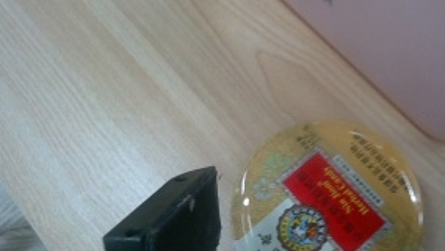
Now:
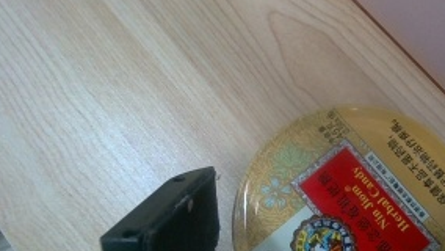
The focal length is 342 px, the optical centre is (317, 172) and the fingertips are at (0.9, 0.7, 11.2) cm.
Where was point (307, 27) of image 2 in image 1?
[288, 63]
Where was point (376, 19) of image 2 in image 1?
[343, 55]
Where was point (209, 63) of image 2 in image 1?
[209, 92]
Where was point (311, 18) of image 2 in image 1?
[291, 55]
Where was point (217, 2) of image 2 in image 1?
[215, 45]
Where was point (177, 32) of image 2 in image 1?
[183, 69]
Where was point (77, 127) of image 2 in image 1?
[101, 147]
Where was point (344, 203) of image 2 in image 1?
[317, 194]
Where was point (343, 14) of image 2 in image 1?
[317, 52]
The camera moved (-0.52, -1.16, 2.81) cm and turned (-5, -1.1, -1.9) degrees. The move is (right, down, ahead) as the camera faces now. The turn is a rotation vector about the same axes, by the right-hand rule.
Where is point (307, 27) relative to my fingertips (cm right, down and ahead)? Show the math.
Match in image 1: (288, 63)
Lens distortion: small
Corrected for the turn = (288, 63) rotated by (5, 1.1, 1.9) degrees = (298, 28)
Disparity in x = 298 - 307 = -9 px, too small to triangulate
Estimated depth ≈ 13.4 cm
Right of the camera = (x - centre x) * depth / focal length = (307 - 317) * 13.4 / 342 = -0.4 cm
Down from the camera = (y - centre y) * depth / focal length = (27 - 172) * 13.4 / 342 = -5.7 cm
From the fingertips = (right, down, depth) - fingertips = (-0.4, -5.7, 13.4) - (0.9, 0.7, 11.2) = (-1.3, -6.4, 2.2) cm
Is that point where the fingertips would close? no
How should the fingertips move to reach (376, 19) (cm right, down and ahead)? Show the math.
Match in image 1: (343, 55)
Lens distortion: small
Corrected for the turn = (343, 55) rotated by (5, 1.1, 1.9) degrees = (355, 21)
Disparity in x = 355 - 376 = -21 px
Pixels from centre = 355 - 317 = 38 px
Depth = (focal length * move right - pixels from centre * move ahead) / disparity = (342 * (-0.52) - 38 * 2.81) / (-21) = (-177.84 - 106.78) / (-21) = -284.62 / (-21) = 13.6 cm
Right of the camera = (x - centre x) * depth / focal length = (376 - 317) * 13.6 / 342 = 2.3 cm
Down from the camera = (y - centre y) * depth / focal length = (19 - 172) * 13.6 / 342 = -6.1 cm
From the fingertips = (right, down, depth) - fingertips = (2.3, -6.1, 13.6) - (0.9, 0.7, 11.2) = (1.4, -6.8, 2.4) cm
Is that point where the fingertips would close? no
